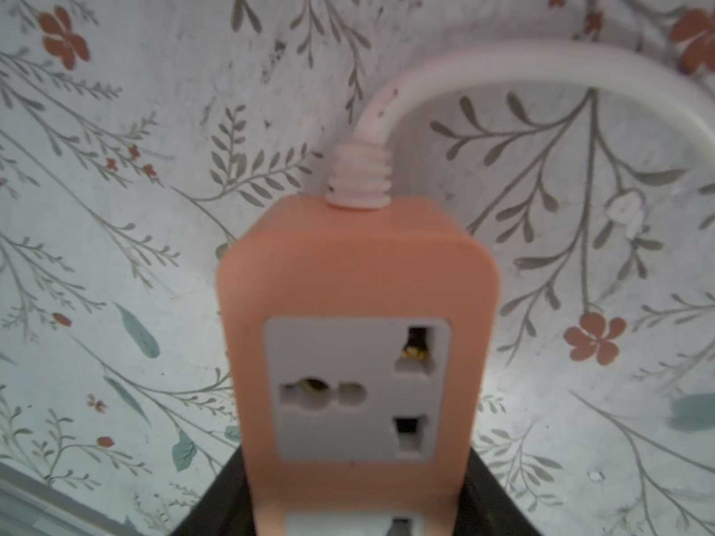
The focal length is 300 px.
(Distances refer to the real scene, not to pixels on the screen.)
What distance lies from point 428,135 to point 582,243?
53 mm

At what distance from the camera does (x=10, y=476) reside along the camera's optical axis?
20.5cm

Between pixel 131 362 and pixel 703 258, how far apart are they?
0.693ft

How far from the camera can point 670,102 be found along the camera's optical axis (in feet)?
0.231

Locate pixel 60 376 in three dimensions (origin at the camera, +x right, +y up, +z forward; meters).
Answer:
(-0.150, -0.051, 0.154)

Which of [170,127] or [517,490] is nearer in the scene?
[517,490]

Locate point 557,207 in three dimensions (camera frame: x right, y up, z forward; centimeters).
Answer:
(5.6, 1.6, 8.3)

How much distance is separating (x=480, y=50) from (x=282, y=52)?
0.051m

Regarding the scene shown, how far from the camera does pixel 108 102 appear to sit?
96 millimetres

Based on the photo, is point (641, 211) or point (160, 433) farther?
point (160, 433)

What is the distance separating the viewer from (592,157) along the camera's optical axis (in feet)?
0.253

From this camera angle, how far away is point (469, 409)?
61 mm

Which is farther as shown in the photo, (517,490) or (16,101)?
(16,101)

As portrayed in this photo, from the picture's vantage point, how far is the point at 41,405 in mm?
167

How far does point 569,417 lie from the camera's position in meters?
0.108

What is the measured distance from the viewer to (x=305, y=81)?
8.3cm

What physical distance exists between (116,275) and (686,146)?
18.7 cm

